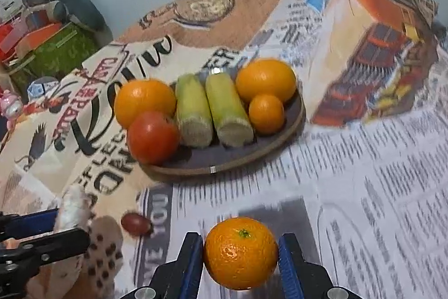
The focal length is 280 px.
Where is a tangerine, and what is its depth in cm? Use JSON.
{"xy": [240, 252], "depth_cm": 11.1}
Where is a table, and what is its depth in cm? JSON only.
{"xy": [403, 191], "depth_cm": 20.0}
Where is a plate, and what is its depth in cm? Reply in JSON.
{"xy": [273, 145], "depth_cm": 23.9}
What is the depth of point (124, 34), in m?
0.541
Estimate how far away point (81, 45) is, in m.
1.340
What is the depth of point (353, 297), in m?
0.074
